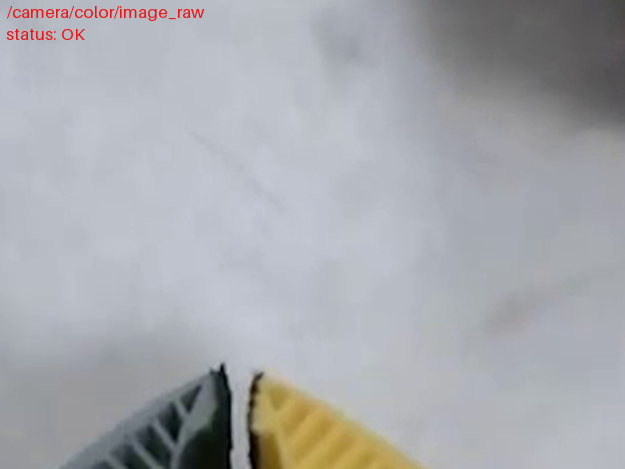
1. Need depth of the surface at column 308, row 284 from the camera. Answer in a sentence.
The estimated depth of the surface at column 308, row 284 from the camera is 15 cm.
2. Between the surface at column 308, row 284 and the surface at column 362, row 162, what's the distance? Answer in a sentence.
In the real scene, the surface at column 308, row 284 and the surface at column 362, row 162 are separated by 2 cm, point to point.
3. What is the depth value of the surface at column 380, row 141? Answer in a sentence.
The camera's distance to the surface at column 380, row 141 comes out to 15 cm.
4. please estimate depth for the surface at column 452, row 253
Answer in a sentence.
From where the picture was taken, the surface at column 452, row 253 is about 14 cm away.
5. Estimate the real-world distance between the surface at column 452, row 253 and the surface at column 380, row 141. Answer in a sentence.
The estimated distance from the surface at column 380, row 141 to the surface at column 452, row 253 is 2 cm.
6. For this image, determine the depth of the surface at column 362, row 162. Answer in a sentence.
The surface at column 362, row 162 has a depth from the camera of 15 cm.
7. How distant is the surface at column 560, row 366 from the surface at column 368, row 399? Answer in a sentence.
From the surface at column 368, row 399 to the surface at column 560, row 366 it is 3 cm.
